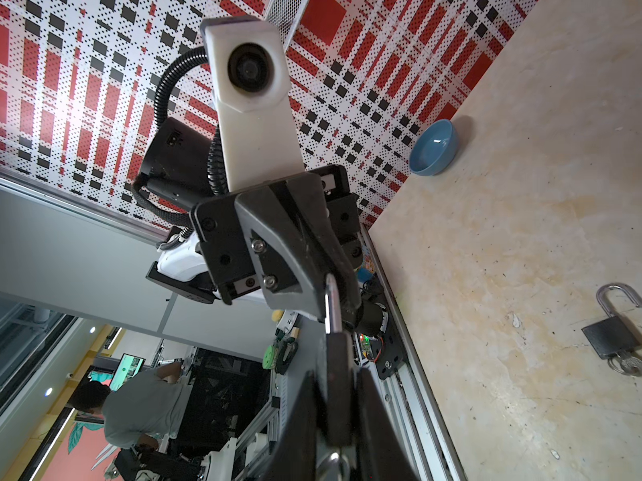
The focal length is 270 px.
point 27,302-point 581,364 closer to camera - point 581,364
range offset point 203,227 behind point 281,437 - 8 cm
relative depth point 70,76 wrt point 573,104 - 20 cm
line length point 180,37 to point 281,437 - 68 cm
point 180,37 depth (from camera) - 54 cm
